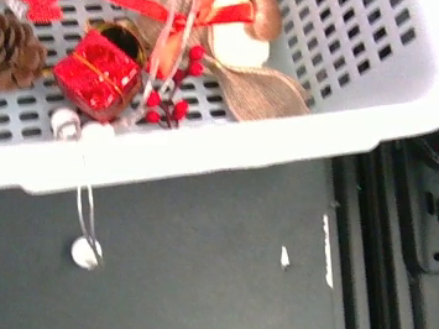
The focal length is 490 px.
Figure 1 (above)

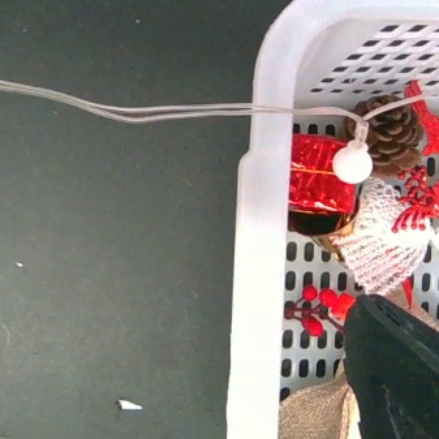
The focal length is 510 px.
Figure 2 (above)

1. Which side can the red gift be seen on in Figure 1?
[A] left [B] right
[A] left
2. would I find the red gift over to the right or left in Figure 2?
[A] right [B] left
[A] right
